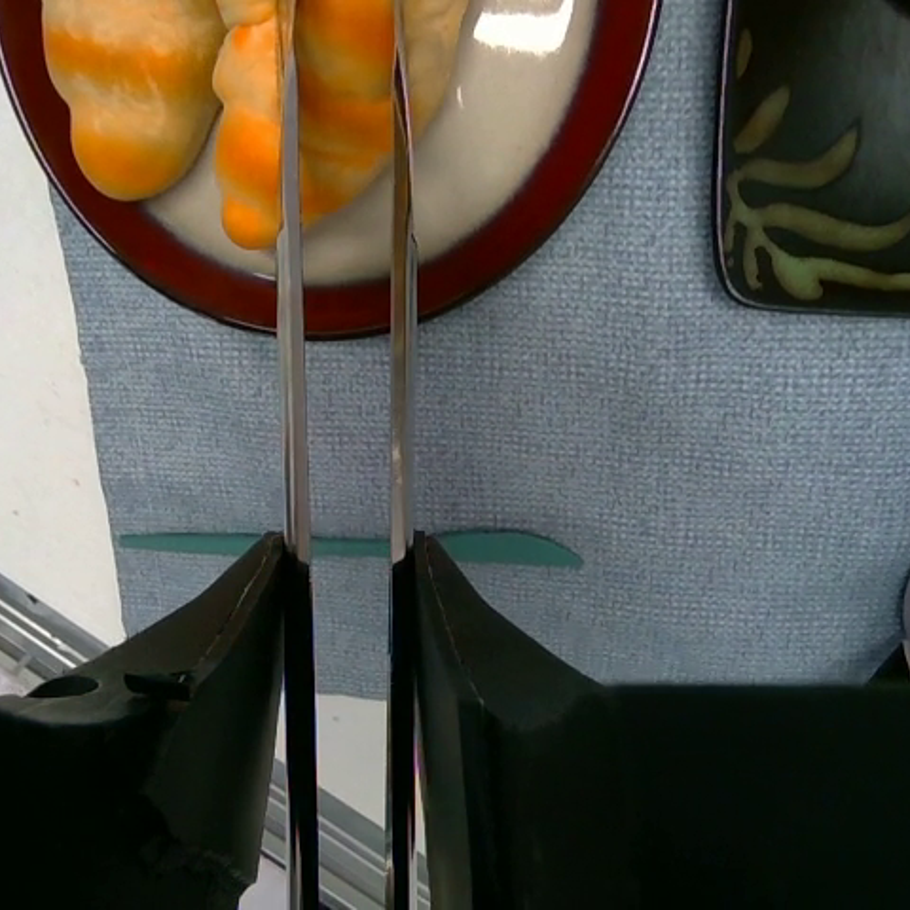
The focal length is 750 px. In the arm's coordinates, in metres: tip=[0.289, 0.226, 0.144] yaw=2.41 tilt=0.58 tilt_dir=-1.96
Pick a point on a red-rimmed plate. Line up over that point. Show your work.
Red-rimmed plate: at (548, 71)
Going straight down, the gripper lands at: (442, 396)
Gap right in the picture ≈ 0.029 m
Gap up in the picture ≈ 0.103 m
Picture right, in the arm's axes = (cos(yaw), sin(yaw)) = (cos(2.41), sin(2.41)) = (-0.744, 0.668)
Picture up, in the arm's axes = (-sin(yaw), cos(yaw)) = (-0.668, -0.744)
Move = gap right × picture right + gap up × picture up = 0.029 × (-0.744, 0.668) + 0.103 × (-0.668, -0.744) = (-0.090, -0.057) m
Goal = tip + move = (0.289, 0.226) + (-0.090, -0.057) = (0.199, 0.169) m
Length of the move = √((-0.090)² + (-0.057)²) = 0.107 m
Lined up to begin with (within 0.02 m)? 0.107 ≥ 0.02, so no
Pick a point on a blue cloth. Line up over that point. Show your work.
Blue cloth: at (747, 473)
Going straight down, the gripper lands at: (442, 396)
Gap right in the picture ≈ 0.106 m
Gap up in the picture ≈ -0.021 m
Picture right, in the arm's axes = (cos(yaw), sin(yaw)) = (cos(2.41), sin(2.41)) = (-0.744, 0.668)
Picture up, in the arm's axes = (-sin(yaw), cos(yaw)) = (-0.668, -0.744)
Move = gap right × picture right + gap up × picture up = 0.106 × (-0.744, 0.668) + (-0.021) × (-0.668, -0.744) = (-0.065, 0.086) m
Goal = tip + move = (0.289, 0.226) + (-0.065, 0.086) = (0.224, 0.312) m
Length of the move = √((-0.065)² + 0.086²) = 0.108 m
Lined up to begin with (within 0.02 m)? 0.108 ≥ 0.02, so no
